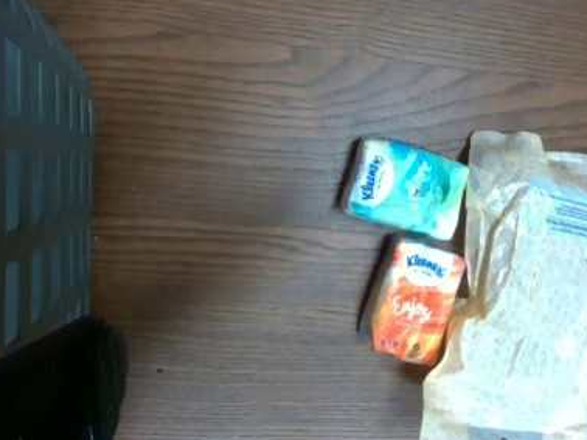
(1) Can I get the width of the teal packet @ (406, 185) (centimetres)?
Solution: about 5.3 cm
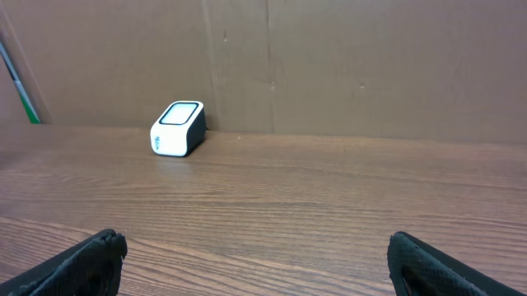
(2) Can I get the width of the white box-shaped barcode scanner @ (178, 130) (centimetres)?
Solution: about 11.9 cm
